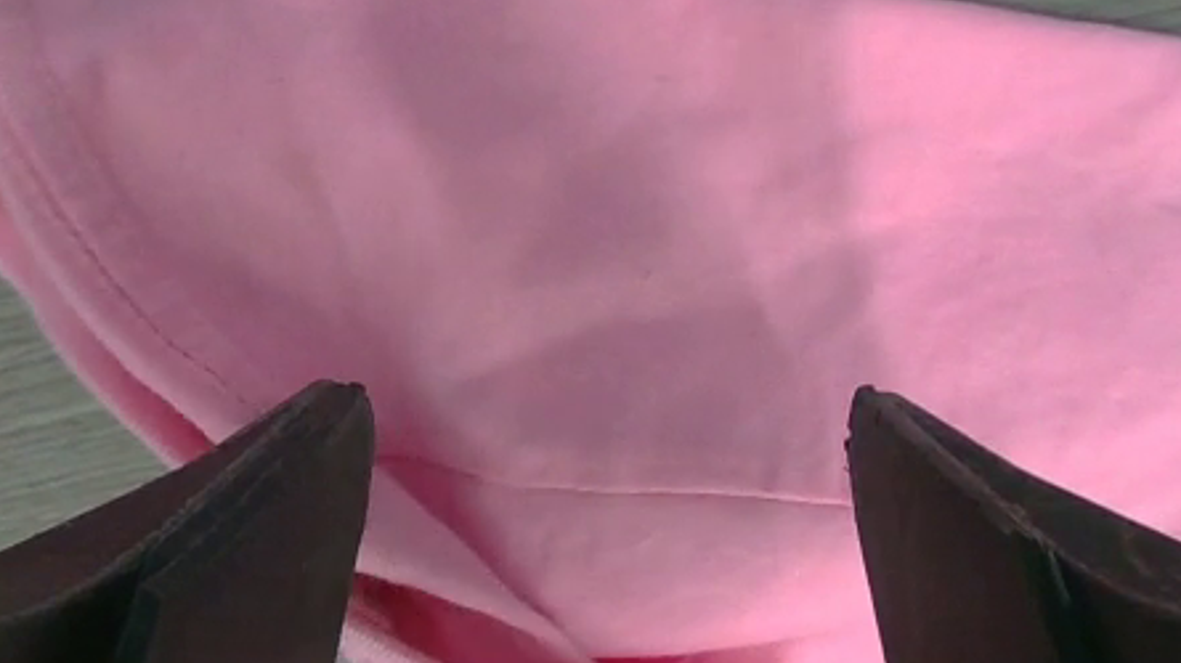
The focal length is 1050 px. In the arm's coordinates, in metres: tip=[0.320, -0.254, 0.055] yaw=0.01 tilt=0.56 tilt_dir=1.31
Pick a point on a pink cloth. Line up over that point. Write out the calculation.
Pink cloth: pixel (609, 208)
Where the gripper would land: (579, 329)
Gap right in the image ~ 0.005 m
Gap up in the image ~ 0.021 m
Image right, in the arm's axes = (cos(yaw), sin(yaw)) = (cos(0.01), sin(0.01)) = (1.000, 0.010)
Image up, in the arm's axes = (-sin(yaw), cos(yaw)) = (-0.010, 1.000)
Move = gap right * image right + gap up * image up = 0.005 * (1.000, 0.010) + 0.021 * (-0.010, 1.000) = (0.005, 0.021) m
Goal = tip + move = (0.320, -0.254) + (0.005, 0.021) = (0.325, -0.233) m
Distance to move = sqrt(0.005**2 + 0.021**2) = 0.022 m
Lined up already (within 0.02 m)? 0.022 >= 0.02, so no
